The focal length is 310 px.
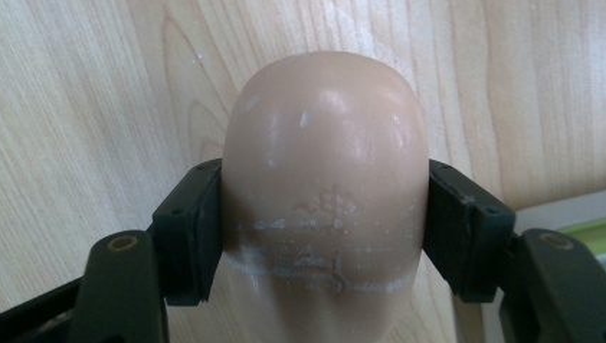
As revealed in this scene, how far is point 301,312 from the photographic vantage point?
7.6 cm

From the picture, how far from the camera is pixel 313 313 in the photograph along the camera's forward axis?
0.249 feet

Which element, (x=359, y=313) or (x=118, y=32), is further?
(x=118, y=32)

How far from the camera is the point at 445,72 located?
0.121 meters

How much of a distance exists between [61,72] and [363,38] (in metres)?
0.113

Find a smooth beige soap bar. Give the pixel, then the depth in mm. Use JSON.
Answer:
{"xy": [324, 134], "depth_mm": 67}

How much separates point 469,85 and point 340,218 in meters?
0.089

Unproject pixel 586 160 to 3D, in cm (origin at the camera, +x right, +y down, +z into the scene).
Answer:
(11.9, -0.5, 13.1)

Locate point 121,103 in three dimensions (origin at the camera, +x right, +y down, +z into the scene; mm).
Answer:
(-69, -26, 118)

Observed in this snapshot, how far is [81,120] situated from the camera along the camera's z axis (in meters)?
0.119

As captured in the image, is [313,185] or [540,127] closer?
[313,185]

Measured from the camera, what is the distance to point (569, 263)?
59 mm

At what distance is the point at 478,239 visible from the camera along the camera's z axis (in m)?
0.068

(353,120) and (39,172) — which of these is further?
(39,172)

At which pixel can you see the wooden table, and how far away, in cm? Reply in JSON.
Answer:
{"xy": [84, 107], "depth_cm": 11.8}

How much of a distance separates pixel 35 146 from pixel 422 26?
0.156 metres

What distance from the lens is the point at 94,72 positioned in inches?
4.53

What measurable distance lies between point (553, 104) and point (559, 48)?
0.021 meters

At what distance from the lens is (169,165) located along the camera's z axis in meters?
0.124
